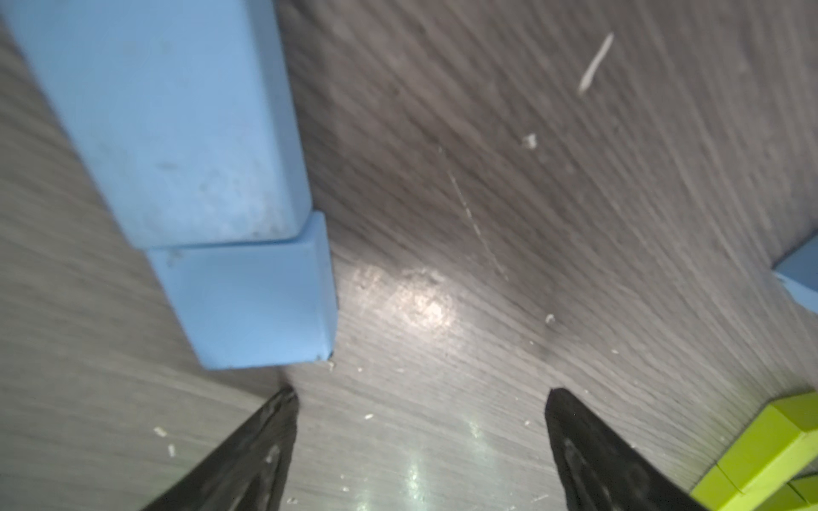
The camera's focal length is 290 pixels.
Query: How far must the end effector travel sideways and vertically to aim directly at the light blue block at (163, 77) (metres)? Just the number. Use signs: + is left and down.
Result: [0.035, -0.090]
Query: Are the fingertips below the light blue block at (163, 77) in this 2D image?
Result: yes
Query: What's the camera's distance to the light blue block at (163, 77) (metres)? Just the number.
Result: 0.039
